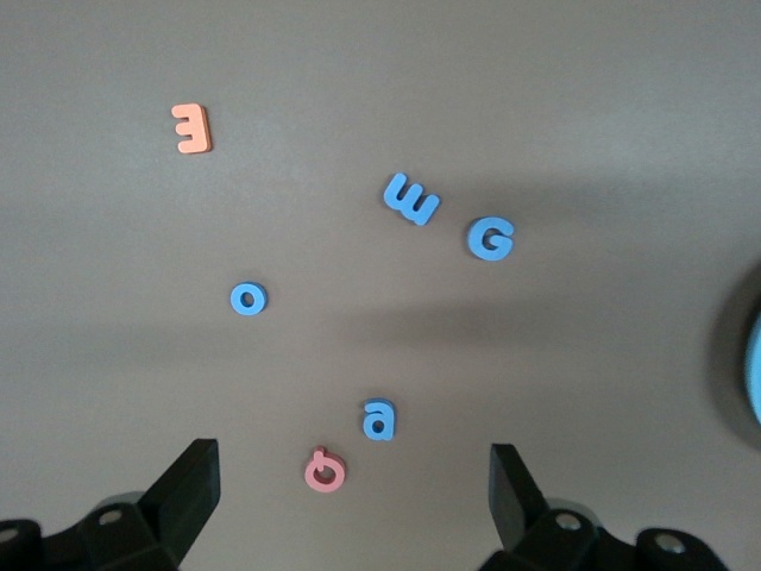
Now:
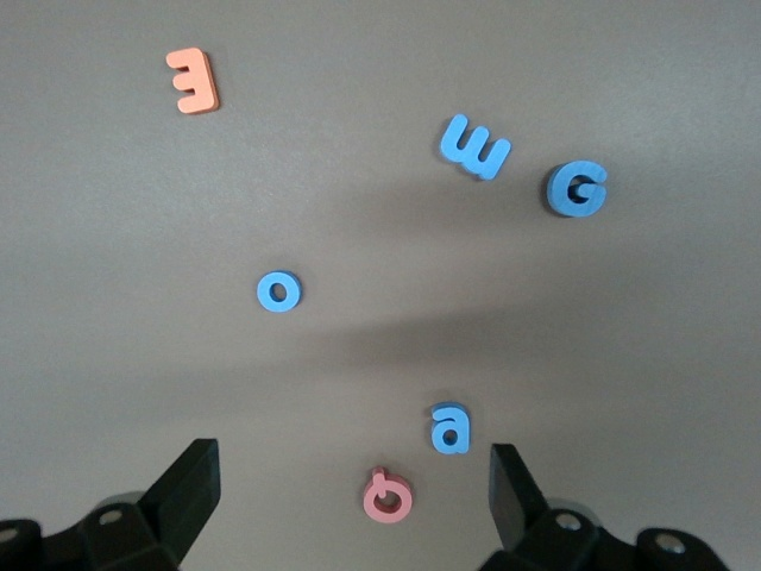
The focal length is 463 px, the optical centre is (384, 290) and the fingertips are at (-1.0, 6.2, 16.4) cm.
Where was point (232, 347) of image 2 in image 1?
[207, 340]
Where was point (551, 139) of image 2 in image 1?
[471, 198]
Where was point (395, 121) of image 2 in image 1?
[349, 173]
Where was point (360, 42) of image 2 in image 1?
[326, 109]
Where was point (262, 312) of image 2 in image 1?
[233, 314]
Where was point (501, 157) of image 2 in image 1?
[431, 209]
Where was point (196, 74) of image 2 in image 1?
[195, 123]
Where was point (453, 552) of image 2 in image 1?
[376, 520]
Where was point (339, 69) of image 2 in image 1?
[308, 128]
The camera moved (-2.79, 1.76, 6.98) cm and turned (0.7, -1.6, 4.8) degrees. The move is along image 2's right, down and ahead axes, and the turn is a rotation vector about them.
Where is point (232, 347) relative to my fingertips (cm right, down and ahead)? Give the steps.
Same point in image 1: (207, 340)
Lens distortion: small
Without the rotation = (207, 340) rotated by (-0.7, 1.6, -4.8) degrees = (226, 359)
Shift in y = 359 - 347 = 12 px
Pixels from centre = 359 - 290 = 69 px
Depth = (focal length * move down - pixels from centre * move ahead) / shift = (463 * 1.76 - 69 * 6.98) / 12 = (814.88 - 481.62) / 12 = 333.26 / 12 = 27.8 cm
Right of the camera = (x - centre x) * depth / focal length = (232 - 384) * 27.8 / 463 = -9.1 cm
Down from the camera = (y - centre y) * depth / focal length = (347 - 290) * 27.8 / 463 = 3.4 cm
Offset = (right, down, depth) - fingertips = (-9.1, 3.4, 27.8) - (-1.0, 6.2, 16.4) = (-8.1, -2.8, 11.4) cm
Would closing now pinch that exact spot? no
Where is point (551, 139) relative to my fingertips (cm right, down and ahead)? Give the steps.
Same point in image 1: (471, 198)
Lens distortion: small
Without the rotation = (471, 198) rotated by (-0.7, 1.6, -4.8) degrees = (476, 196)
Shift in x = 476 - 551 = -75 px
Pixels from centre = 476 - 384 = 92 px
Depth = (focal length * move right - pixels from centre * move ahead) / shift = (463 * (-2.79) - 92 * 6.98) / (-75) = (-1291.77 - 642.16) / (-75) = -1933.93 / (-75) = 25.8 cm
Right of the camera = (x - centre x) * depth / focal length = (551 - 384) * 25.8 / 463 = 9.3 cm
Down from the camera = (y - centre y) * depth / focal length = (139 - 290) * 25.8 / 463 = -8.4 cm
Offset = (right, down, depth) - fingertips = (9.3, -8.4, 25.8) - (-1.0, 6.2, 16.4) = (10.3, -14.6, 9.4) cm
Would closing now pinch that exact spot? no
